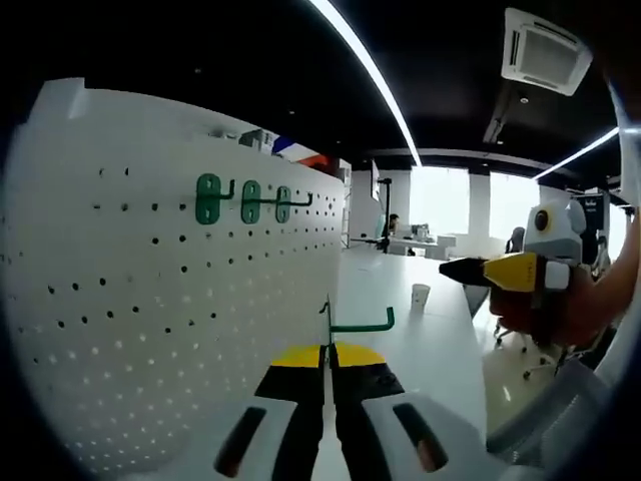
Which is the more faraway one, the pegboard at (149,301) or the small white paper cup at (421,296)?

The small white paper cup is more distant.

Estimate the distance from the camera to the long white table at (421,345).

About 46.3 centimetres from the camera.

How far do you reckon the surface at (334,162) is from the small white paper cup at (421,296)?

That's roughly 466.3 centimetres.

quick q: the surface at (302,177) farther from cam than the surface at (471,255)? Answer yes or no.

no

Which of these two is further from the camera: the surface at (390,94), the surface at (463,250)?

The surface at (463,250) is further away.

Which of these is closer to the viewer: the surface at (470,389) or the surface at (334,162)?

The surface at (470,389) is nearer the lens.

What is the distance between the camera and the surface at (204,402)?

16.1 centimetres, roughly.

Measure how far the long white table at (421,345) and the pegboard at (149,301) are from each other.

56.1 centimetres or so.

